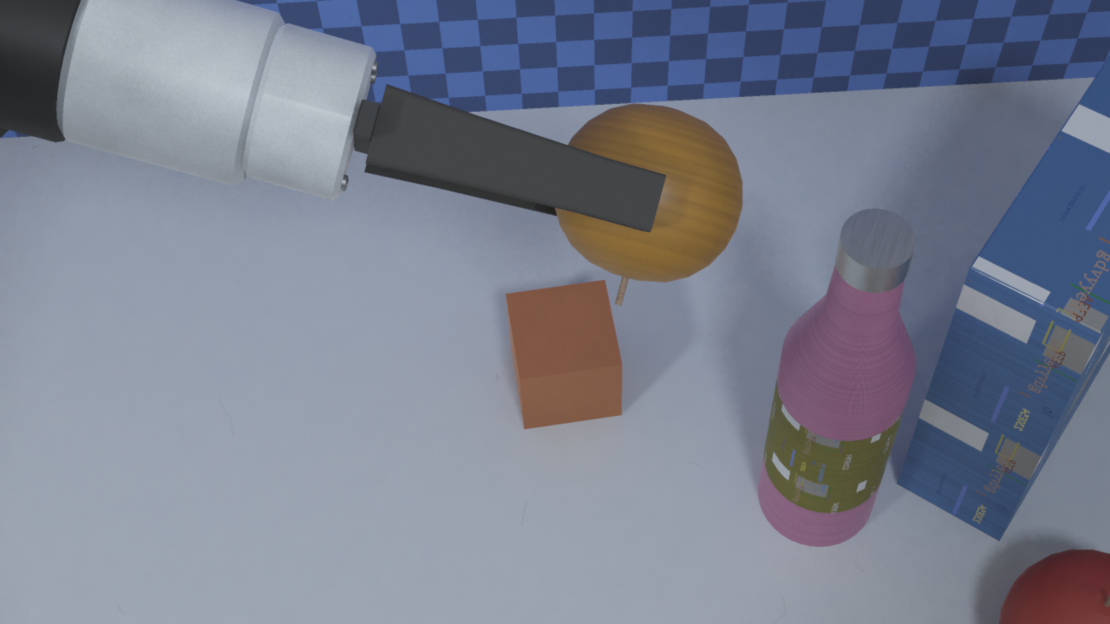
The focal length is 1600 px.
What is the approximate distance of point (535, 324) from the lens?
0.837 m

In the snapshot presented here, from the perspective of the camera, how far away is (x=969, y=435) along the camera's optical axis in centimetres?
76.5

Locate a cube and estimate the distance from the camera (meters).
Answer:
(564,354), 0.827 meters

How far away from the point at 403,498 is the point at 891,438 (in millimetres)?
259

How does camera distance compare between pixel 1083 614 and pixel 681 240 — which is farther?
pixel 1083 614

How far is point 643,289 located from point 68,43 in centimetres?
45.2

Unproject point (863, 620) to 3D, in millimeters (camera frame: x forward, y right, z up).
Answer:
(800, 154, -154)

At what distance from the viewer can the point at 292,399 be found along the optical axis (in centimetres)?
87.8

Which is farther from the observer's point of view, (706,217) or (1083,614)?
(1083,614)

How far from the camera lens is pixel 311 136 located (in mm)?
514

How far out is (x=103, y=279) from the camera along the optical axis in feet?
3.034

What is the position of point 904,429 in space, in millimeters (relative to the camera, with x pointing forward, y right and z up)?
(858, 187, -63)

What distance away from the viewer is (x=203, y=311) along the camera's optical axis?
0.911 metres

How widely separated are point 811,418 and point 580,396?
160 mm

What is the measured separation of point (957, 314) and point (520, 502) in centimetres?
25.9

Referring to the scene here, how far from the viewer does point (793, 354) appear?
71.2 cm

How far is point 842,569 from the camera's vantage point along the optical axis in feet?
2.675

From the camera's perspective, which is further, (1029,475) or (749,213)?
(749,213)
